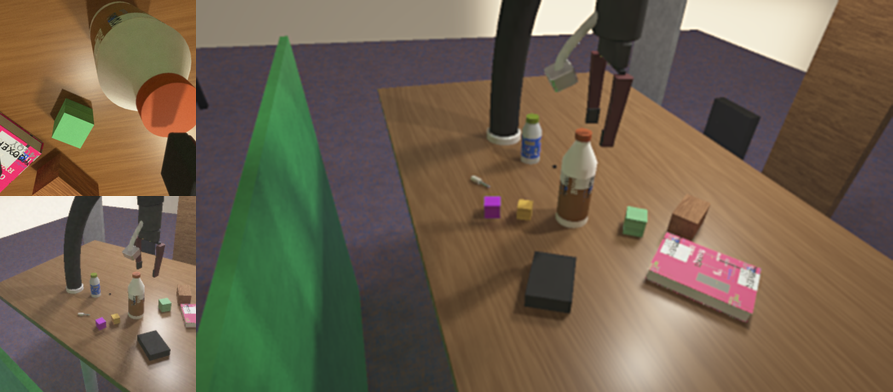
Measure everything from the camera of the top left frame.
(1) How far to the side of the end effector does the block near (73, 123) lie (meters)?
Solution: Left: 0.011m.
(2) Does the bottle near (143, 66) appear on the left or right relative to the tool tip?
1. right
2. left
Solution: 1
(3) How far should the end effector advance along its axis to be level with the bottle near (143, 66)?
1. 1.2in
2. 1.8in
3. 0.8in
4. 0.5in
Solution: 2
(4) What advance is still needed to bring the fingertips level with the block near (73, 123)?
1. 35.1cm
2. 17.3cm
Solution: 2
